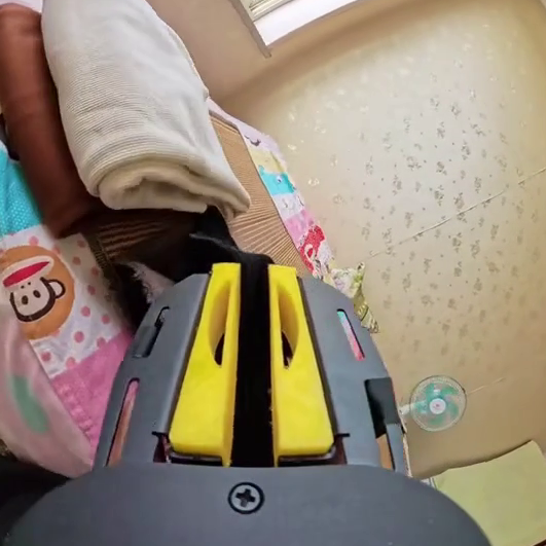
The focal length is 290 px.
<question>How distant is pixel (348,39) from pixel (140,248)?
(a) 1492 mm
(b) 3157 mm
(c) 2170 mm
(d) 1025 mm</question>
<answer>c</answer>
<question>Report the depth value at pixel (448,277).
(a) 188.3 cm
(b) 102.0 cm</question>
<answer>a</answer>
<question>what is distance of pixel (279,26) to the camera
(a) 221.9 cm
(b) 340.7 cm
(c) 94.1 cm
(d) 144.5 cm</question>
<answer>d</answer>
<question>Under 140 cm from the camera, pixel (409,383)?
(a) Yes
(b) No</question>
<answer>b</answer>
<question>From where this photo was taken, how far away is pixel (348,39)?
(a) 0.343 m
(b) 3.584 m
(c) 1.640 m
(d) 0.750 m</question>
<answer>c</answer>
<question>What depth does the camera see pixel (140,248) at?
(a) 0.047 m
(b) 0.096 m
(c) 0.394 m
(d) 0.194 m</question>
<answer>c</answer>
